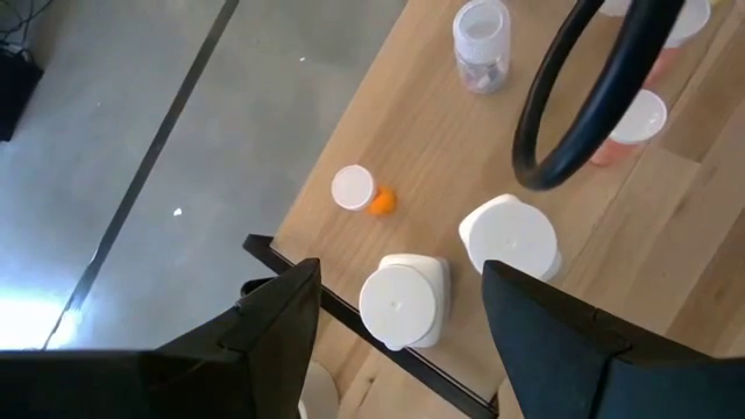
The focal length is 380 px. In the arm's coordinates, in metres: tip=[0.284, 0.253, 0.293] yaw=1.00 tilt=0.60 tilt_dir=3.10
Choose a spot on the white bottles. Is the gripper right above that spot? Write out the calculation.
White bottles: pixel (403, 299)
Going straight down, the gripper lands at: (466, 275)
Error right in the picture: about -0.021 m
Error up in the picture: about -0.011 m
Picture right, in the arm's axes = (cos(yaw), sin(yaw)) = (cos(1.00), sin(1.00)) = (0.540, 0.841)
Picture up, in the arm's axes = (-sin(yaw), cos(yaw)) = (-0.841, 0.540)
Move = error right * picture right + error up * picture up = -0.021 * (0.540, 0.841) + (-0.011) * (-0.841, 0.540) = (-0.002, -0.024) m
Target = tip + move = (0.284, 0.253) + (-0.002, -0.024) = (0.282, 0.229) m
Length of the move = sqrt((-0.002)^2 + (-0.024)^2) = 0.024 m
Lined up (within 0.02 m)? 0.024 >= 0.02, so no
